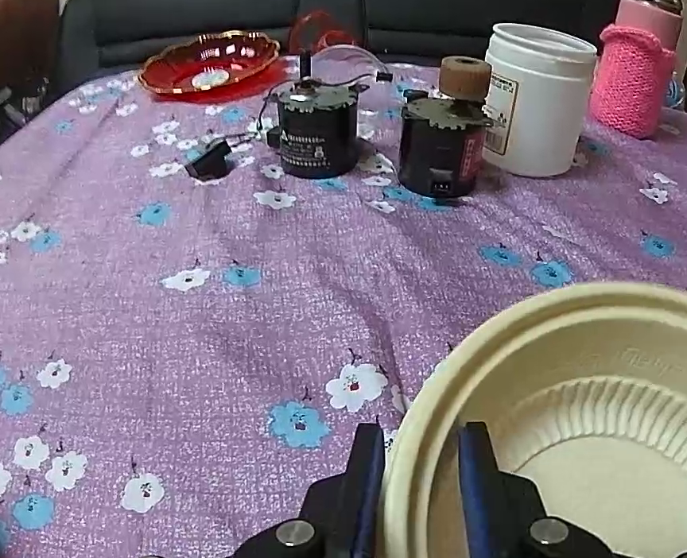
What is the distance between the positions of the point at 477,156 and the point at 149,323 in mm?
227

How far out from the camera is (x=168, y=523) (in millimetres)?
158

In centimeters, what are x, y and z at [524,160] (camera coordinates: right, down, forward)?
(13.3, -9.1, 34.2)

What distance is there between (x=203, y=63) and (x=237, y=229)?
0.353 meters

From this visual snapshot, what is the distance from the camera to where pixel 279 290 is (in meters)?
0.249

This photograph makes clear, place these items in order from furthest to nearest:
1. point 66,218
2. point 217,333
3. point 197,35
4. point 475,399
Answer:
1. point 197,35
2. point 66,218
3. point 217,333
4. point 475,399

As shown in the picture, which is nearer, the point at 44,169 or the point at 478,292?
the point at 478,292

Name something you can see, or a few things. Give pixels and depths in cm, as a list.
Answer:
- red dish (209, 64): 54.1 cm
- cream bowl (622, 410): 13.8 cm
- pink-sleeved bottle (638, 80): 38.7 cm
- table (185, 315): 23.9 cm
- white jar (535, 108): 31.3 cm
- black sofa (344, 1): 118.5 cm

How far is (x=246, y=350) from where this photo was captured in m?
0.220

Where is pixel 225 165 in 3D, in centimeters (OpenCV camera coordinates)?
(-8.9, -8.4, 35.0)

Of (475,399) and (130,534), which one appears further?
(130,534)

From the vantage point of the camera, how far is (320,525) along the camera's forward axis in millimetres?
80

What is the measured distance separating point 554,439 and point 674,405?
45 mm

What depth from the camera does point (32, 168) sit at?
1.237 feet

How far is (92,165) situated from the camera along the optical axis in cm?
37.5

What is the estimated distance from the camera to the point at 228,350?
22.0 cm

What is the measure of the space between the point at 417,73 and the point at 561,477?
0.477 meters

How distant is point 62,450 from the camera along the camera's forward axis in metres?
0.180
